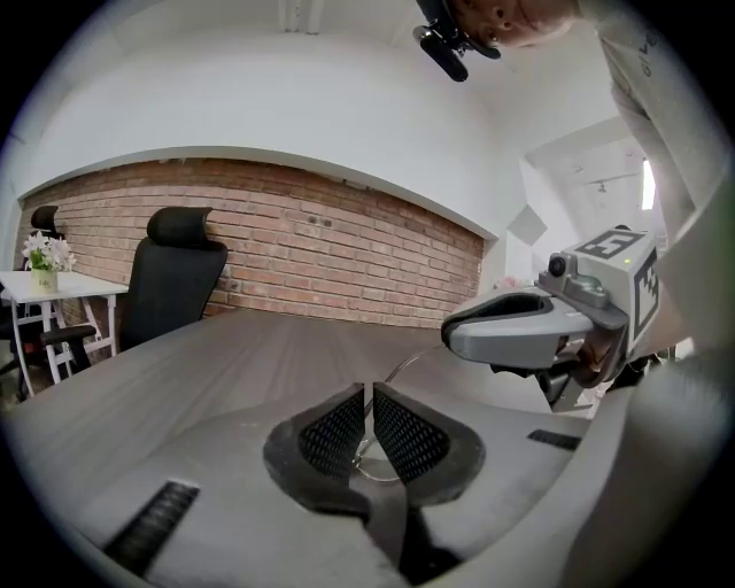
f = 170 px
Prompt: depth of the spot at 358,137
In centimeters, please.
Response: 66.2 cm

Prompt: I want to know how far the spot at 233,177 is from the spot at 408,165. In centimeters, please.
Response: 86.4 cm

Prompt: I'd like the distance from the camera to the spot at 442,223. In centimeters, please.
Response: 100.9 cm

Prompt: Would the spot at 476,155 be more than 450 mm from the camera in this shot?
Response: yes

